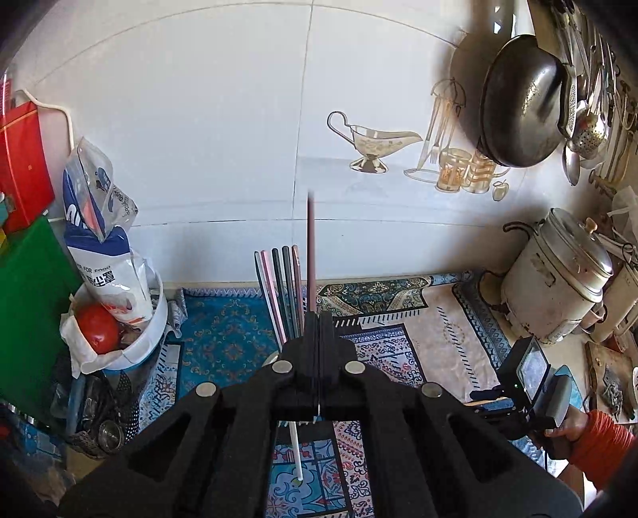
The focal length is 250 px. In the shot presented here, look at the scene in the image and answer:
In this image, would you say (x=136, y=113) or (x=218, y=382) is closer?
(x=136, y=113)

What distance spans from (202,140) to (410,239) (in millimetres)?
365

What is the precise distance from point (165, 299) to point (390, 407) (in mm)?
374

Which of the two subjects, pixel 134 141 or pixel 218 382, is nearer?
pixel 134 141

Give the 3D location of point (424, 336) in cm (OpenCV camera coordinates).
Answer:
(20.2, 15.3, 42.3)

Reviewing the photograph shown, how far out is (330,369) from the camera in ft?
0.265

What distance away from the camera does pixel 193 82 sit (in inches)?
7.89

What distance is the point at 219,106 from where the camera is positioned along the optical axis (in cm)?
22.9

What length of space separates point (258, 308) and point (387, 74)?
0.424 metres

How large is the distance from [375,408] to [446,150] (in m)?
0.362

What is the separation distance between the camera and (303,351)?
0.298 ft

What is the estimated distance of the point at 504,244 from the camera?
47.0 cm

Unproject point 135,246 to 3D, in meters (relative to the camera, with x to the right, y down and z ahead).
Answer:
(-0.310, -0.017, 0.328)

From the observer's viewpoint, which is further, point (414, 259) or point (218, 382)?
point (414, 259)

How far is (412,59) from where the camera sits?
213 mm

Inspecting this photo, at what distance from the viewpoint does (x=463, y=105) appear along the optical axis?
257 mm

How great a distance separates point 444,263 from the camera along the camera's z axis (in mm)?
473
